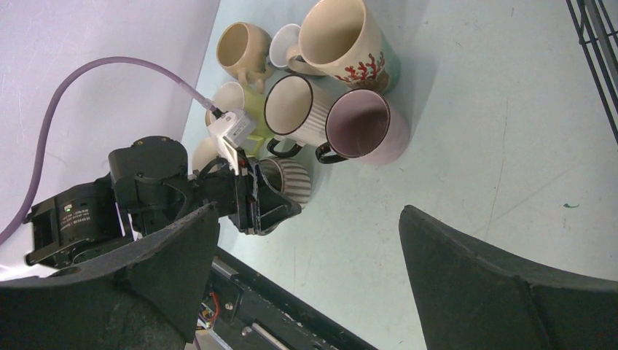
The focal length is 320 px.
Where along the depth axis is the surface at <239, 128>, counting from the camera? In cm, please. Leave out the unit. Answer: 36.2
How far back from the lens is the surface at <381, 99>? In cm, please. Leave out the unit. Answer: 37.3
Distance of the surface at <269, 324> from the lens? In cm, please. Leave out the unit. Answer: 53.3
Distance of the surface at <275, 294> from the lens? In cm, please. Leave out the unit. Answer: 54.0
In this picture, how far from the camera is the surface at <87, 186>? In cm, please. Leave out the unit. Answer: 32.5
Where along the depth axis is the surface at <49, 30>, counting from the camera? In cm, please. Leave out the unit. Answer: 58.3
